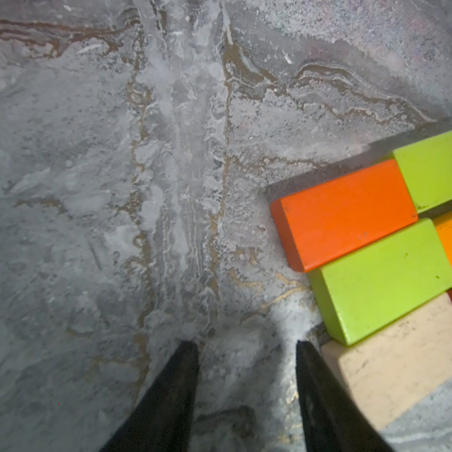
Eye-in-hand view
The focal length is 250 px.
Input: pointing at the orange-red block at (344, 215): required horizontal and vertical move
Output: 39 mm right, then 41 mm up
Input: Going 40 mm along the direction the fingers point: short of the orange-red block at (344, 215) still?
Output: no
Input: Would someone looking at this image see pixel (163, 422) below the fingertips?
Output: yes
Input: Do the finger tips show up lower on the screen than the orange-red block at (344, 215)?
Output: yes
